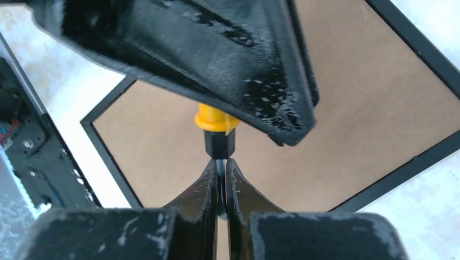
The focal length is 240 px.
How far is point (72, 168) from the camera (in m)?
0.405
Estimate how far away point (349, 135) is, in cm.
28.4
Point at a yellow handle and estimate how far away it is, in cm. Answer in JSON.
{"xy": [213, 120], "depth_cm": 9.6}
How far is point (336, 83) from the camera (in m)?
0.288
